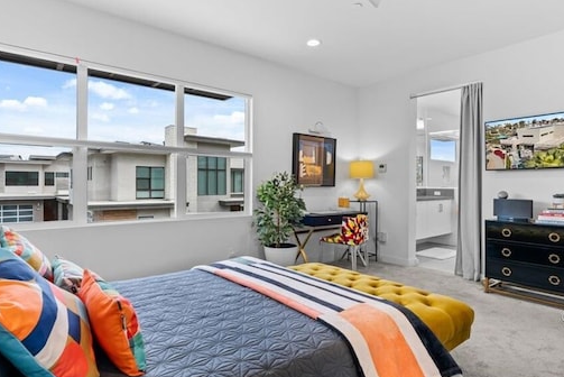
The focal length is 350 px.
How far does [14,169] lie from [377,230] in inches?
180

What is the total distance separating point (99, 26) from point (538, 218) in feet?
15.7

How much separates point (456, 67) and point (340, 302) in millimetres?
3984

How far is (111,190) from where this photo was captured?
354 centimetres

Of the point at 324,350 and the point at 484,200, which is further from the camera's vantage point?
the point at 484,200

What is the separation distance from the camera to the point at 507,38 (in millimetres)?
3818

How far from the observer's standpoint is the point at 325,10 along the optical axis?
3224mm

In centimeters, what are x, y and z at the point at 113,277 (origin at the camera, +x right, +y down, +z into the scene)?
(-164, 87, 338)

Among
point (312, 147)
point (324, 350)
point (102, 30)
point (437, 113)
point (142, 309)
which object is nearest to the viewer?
point (324, 350)

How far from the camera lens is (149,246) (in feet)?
11.8

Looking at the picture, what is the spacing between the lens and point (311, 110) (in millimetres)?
5065

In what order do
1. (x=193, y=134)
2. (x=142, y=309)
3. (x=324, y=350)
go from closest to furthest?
(x=324, y=350) < (x=142, y=309) < (x=193, y=134)

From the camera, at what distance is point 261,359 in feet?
4.05

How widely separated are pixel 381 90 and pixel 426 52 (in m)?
1.19

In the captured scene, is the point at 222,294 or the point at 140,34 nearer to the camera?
the point at 222,294

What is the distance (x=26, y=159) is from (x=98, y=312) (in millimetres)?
2618

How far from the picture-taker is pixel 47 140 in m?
3.08

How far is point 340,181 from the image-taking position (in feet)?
18.0

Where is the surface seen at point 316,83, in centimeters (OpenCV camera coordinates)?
(51, -156, 515)

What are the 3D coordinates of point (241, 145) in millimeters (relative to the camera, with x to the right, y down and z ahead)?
(-518, -554, 4435)

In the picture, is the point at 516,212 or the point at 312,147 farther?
the point at 312,147

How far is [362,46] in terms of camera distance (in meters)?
4.05

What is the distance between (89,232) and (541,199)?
4680mm
